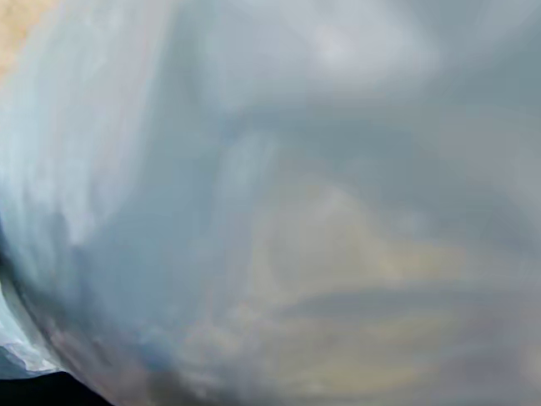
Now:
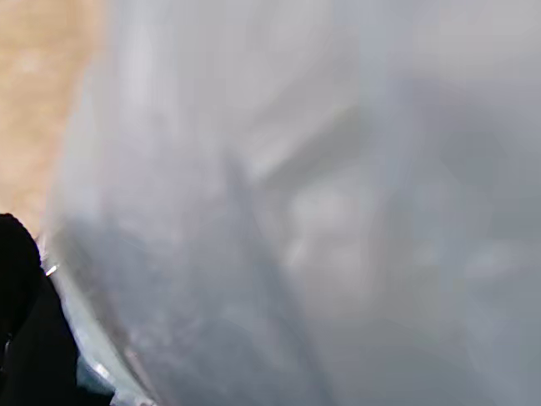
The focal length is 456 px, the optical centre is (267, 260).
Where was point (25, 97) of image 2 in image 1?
out of view
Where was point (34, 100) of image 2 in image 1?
out of view
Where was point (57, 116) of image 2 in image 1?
[3, 41]
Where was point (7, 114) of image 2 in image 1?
out of view
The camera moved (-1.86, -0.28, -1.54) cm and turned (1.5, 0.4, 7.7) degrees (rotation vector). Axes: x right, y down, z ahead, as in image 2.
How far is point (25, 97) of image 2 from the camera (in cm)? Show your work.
In image 1: out of view, so can't triangulate
Estimated depth ≈ 15.1 cm
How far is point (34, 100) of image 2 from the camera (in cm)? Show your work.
In image 1: out of view, so can't triangulate
Estimated depth ≈ 15.2 cm
